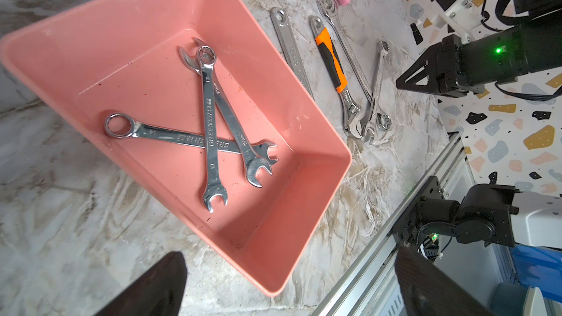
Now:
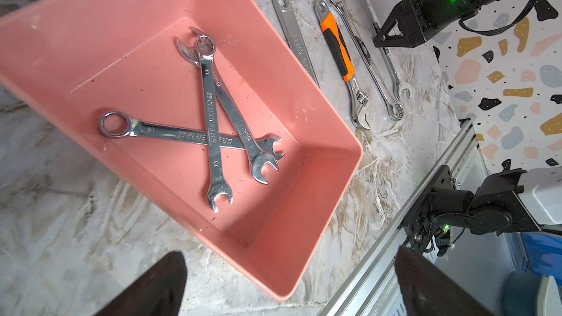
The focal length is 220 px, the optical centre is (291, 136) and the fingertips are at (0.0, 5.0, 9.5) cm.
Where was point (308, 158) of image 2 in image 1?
[300, 164]
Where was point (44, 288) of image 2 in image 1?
[43, 280]
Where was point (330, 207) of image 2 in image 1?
[320, 209]
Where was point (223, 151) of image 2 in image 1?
[220, 155]
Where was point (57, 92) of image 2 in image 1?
[67, 93]
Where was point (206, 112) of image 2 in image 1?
[205, 117]
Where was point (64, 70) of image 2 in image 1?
[75, 74]
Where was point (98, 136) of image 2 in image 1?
[103, 135]
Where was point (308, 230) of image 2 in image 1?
[299, 232]
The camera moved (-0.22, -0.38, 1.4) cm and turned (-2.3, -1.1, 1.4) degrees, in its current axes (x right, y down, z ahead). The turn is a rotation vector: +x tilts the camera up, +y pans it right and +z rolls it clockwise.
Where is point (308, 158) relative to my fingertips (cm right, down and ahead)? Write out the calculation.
In image 1: (300, 164)
Lens distortion: small
Without the rotation = (300, 164) rotated by (2.3, 1.1, -1.4) degrees = (305, 155)
Shift in x = 305 - 308 = -3 px, too small to triangulate
Depth by eye: about 28.9 cm
Right of the camera: about 2.1 cm
Down from the camera: about 2.8 cm
From the fingertips = (right, down, depth) - fingertips = (2.1, 2.8, 28.9) - (0.0, 5.0, 9.5) = (2.1, -2.2, 19.4) cm
Between the fingers? no
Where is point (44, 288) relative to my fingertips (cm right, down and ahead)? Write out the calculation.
In image 1: (43, 280)
Lens distortion: small
Without the rotation = (43, 280) rotated by (2.3, 1.1, -1.4) degrees = (62, 271)
Shift in x = 62 - 44 = 18 px
Pixels from centre = 62 - 291 = -229 px
Depth = (focal length * move right - pixels from centre * move ahead) / shift = (220 * (-0.22) - (-229) * 1.4) / 18 = (-48.4 - (-320.6)) / 18 = 272.2 / 18 = 15.1 cm
Right of the camera: about -17.1 cm
Down from the camera: about 9.8 cm
From the fingertips = (right, down, depth) - fingertips = (-17.1, 9.8, 15.1) - (0.0, 5.0, 9.5) = (-17.1, 4.8, 5.6) cm
Between the fingers? no
